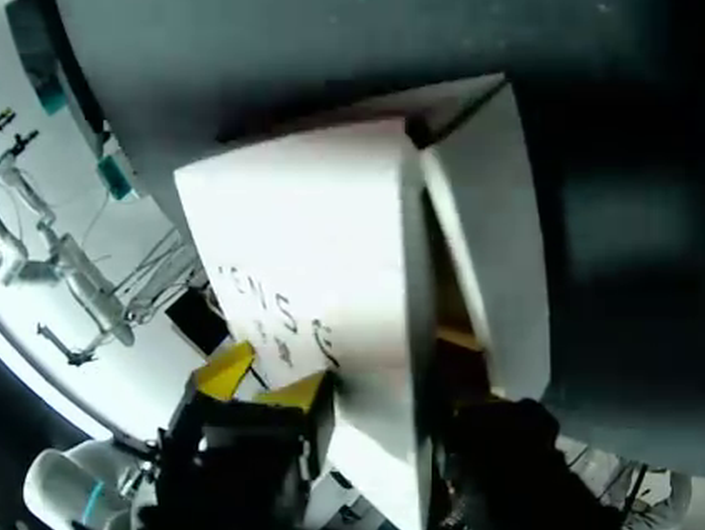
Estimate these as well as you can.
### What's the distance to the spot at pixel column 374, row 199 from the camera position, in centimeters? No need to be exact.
around 7 centimeters

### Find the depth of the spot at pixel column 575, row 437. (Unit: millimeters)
around 177 millimeters

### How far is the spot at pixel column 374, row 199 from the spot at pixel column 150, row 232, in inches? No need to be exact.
around 125 inches

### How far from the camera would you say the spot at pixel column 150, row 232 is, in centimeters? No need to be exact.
around 270 centimeters

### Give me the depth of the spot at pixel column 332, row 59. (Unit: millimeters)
around 103 millimeters

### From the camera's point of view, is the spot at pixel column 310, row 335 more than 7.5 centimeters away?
yes

